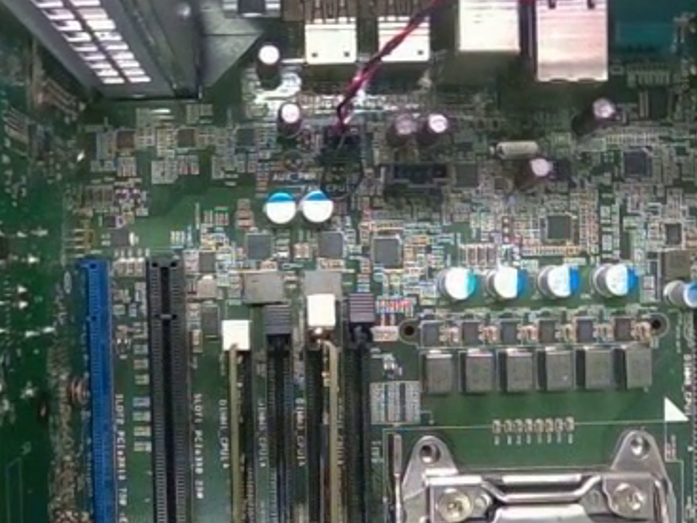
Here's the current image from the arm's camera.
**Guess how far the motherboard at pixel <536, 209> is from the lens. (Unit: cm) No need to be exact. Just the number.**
20

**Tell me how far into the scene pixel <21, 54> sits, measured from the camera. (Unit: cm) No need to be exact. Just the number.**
14

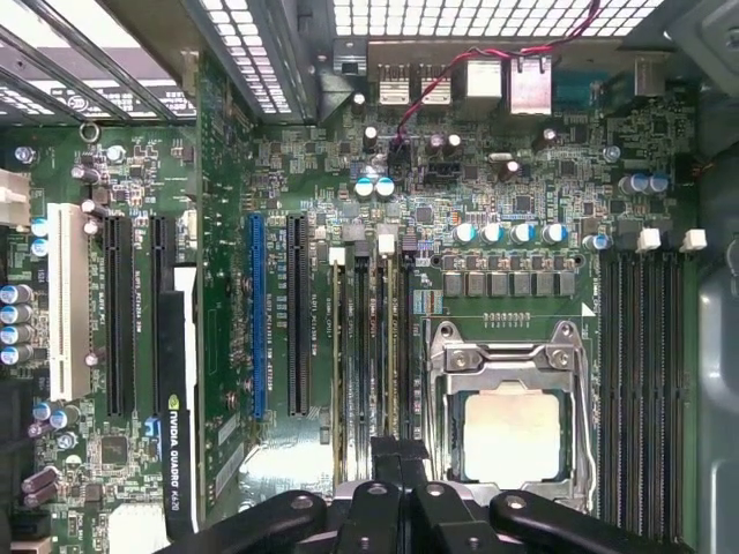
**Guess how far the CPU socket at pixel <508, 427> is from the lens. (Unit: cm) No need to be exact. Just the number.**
20

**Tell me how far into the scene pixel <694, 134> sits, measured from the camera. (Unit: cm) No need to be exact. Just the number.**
21

